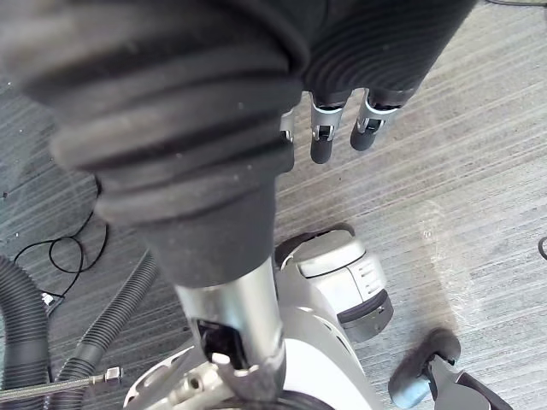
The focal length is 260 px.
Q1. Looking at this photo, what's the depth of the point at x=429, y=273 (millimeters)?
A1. 552 millimeters.

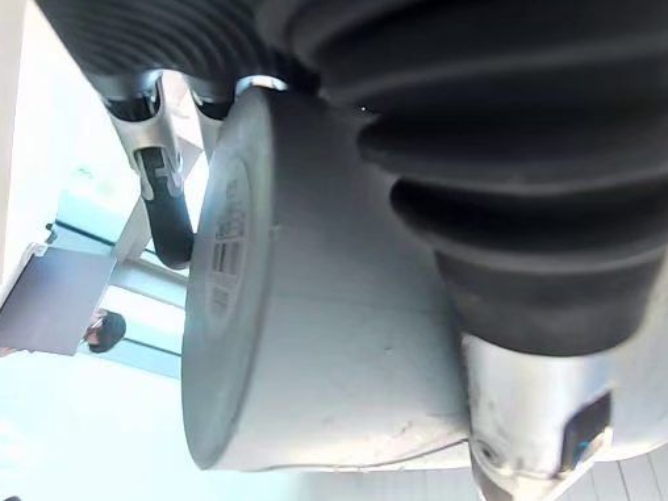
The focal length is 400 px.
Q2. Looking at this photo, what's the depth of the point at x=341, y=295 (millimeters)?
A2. 81 millimeters.

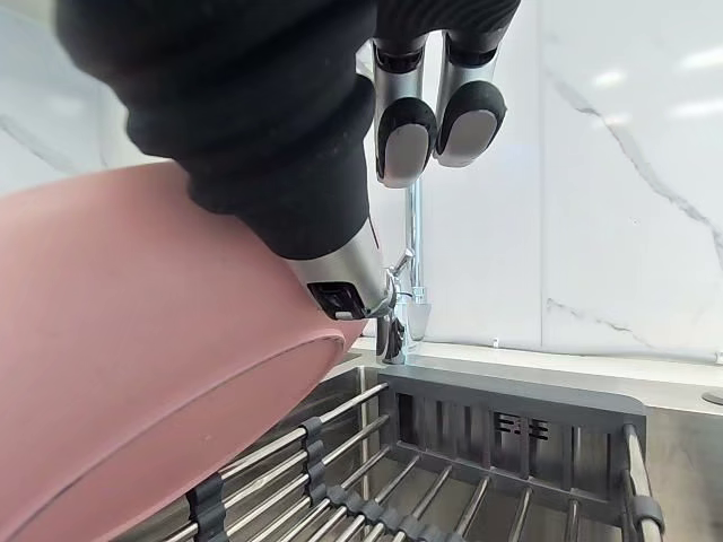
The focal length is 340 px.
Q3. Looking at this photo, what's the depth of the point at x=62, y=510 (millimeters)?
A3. 100 millimeters.

